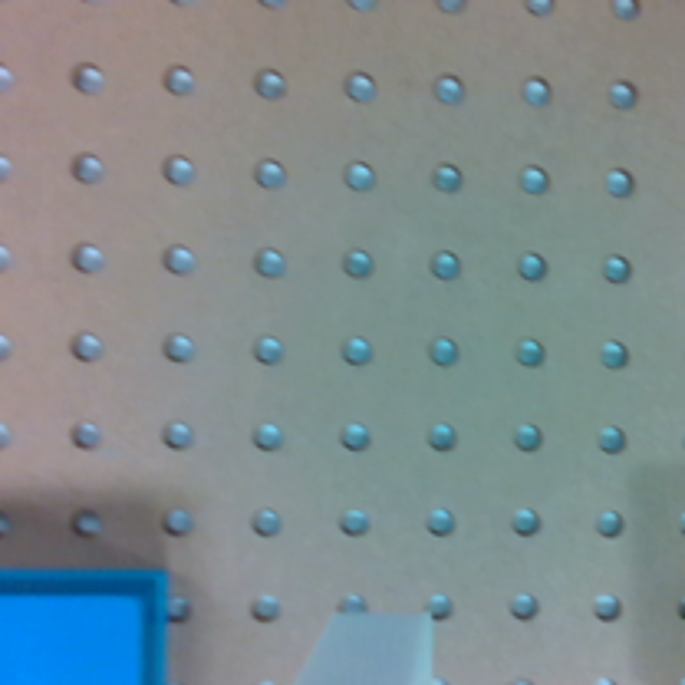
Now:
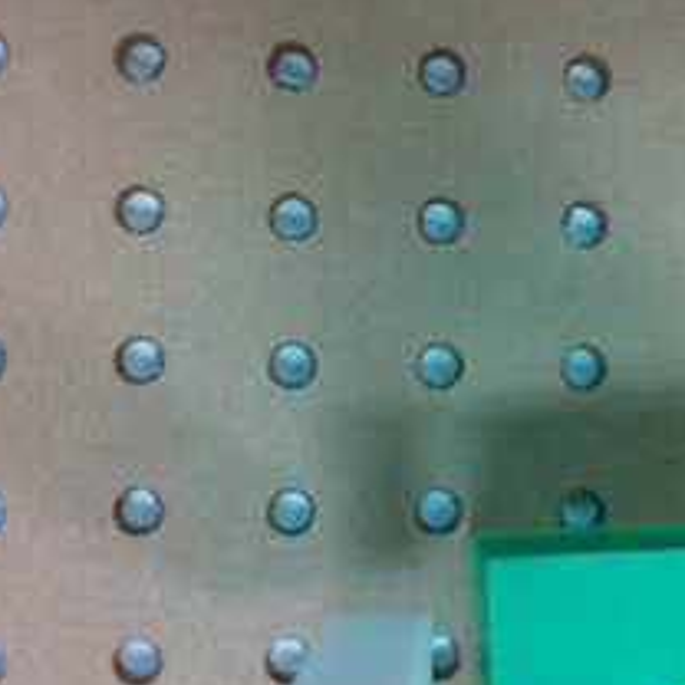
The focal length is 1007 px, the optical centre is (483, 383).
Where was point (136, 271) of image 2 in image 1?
[527, 387]
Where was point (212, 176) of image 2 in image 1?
[569, 332]
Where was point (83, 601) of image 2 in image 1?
[497, 571]
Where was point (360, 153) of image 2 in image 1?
[653, 317]
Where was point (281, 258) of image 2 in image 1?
[607, 378]
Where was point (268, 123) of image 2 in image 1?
[601, 301]
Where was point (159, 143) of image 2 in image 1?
[541, 314]
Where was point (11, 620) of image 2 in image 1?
[458, 582]
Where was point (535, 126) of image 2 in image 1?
out of view
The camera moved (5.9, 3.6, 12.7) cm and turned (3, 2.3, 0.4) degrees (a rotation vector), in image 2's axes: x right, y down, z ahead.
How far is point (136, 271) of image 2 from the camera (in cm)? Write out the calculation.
Match in image 1: (527, 387)
Lens distortion: small
Corrected for the turn = (527, 387) rotated by (-3, -2.3, -0.4) degrees = (487, 440)
Disparity in x = 487 - 136 = 351 px
Pixels from centre = 487 - 483 = 4 px
Depth = (focal length × move right - pixels from centre × move ahead) / disparity = (1007 × 5.9 - 4 × 12.7) / 351 = (5941.3 - 50.8) / 351 = 5890.5 / 351 = 16.8 cm
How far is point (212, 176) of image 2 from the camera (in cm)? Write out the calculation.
Match in image 1: (569, 332)
Lens distortion: small
Corrected for the turn = (569, 332) rotated by (-3, -2.3, -0.4) degrees = (528, 384)
Disparity in x = 528 - 212 = 316 px
Pixels from centre = 528 - 483 = 45 px
Depth = (focal length × move right - pixels from centre × move ahead) / disparity = (1007 × 5.9 - 45 × 12.7) / 316 = (5941.3 - 571.5) / 316 = 5369.8 / 316 = 17.0 cm
